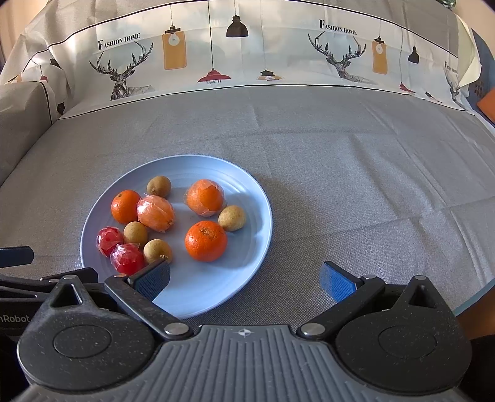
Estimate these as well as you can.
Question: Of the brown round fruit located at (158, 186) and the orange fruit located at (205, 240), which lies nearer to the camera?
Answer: The orange fruit

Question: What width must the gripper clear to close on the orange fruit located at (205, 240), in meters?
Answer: 0.037 m

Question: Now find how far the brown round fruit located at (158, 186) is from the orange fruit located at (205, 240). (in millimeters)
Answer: 98 mm

